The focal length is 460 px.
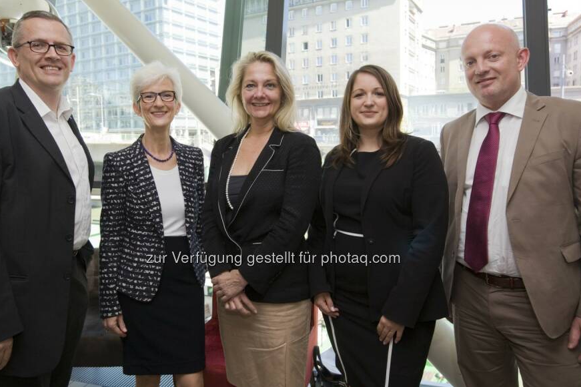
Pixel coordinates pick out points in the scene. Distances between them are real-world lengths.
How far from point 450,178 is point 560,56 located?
1508 mm

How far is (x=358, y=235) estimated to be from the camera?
5.85 feet

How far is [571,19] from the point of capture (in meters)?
2.81

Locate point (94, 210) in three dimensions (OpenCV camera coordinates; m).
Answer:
(-1.93, 0.17, 4.51)

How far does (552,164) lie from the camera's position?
170 cm

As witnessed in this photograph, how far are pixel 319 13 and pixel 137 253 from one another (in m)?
2.45

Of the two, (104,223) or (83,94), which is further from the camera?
(83,94)

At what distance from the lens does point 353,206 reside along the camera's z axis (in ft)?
5.92

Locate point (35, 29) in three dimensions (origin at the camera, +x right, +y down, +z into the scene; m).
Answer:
(-0.95, -0.61, 1.72)

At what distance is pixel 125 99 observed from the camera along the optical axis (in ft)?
15.4

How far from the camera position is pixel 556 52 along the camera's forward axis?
9.41 feet

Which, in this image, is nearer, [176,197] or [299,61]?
[176,197]

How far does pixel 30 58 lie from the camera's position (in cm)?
171

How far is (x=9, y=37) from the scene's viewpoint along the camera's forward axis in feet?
11.6

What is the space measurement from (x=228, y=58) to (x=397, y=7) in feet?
4.83

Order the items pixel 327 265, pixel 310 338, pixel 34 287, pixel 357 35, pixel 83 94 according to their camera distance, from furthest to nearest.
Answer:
pixel 83 94 → pixel 357 35 → pixel 310 338 → pixel 327 265 → pixel 34 287

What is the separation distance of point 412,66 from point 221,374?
7.89ft

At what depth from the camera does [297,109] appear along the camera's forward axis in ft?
6.99

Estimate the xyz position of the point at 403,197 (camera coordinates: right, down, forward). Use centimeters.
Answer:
(42, 1, 173)

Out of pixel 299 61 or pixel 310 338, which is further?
pixel 299 61

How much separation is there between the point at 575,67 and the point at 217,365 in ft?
9.07

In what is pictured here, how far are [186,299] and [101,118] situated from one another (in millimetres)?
3287

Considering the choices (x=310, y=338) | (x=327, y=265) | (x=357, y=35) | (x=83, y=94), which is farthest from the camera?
(x=83, y=94)
